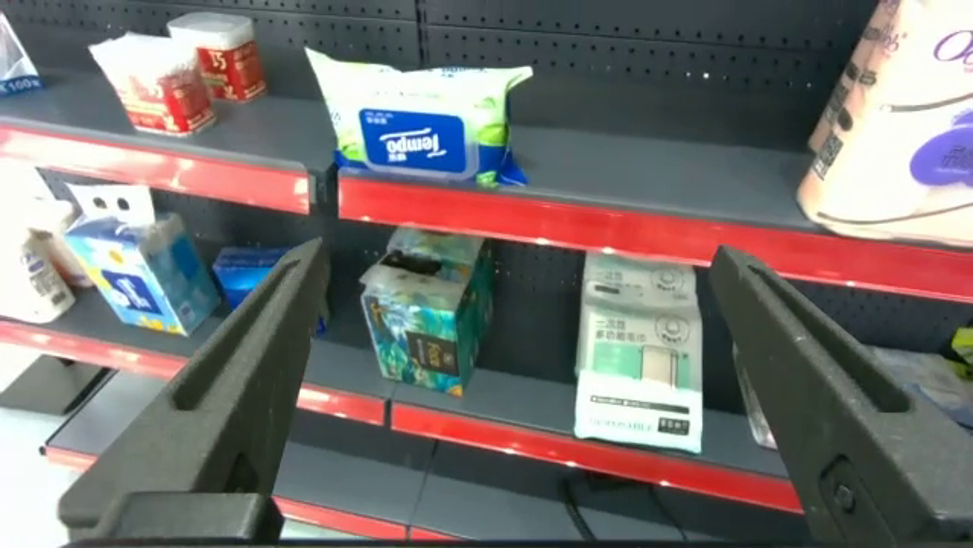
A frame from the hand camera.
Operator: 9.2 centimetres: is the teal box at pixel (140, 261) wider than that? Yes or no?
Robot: yes
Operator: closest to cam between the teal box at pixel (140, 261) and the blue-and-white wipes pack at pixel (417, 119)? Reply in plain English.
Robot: Comparing the teal box at pixel (140, 261) and the blue-and-white wipes pack at pixel (417, 119), the smaller distance from the camera belongs to the blue-and-white wipes pack.
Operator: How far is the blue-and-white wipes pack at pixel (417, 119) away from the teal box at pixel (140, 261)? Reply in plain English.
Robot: The blue-and-white wipes pack at pixel (417, 119) and the teal box at pixel (140, 261) are 54.5 centimetres apart.
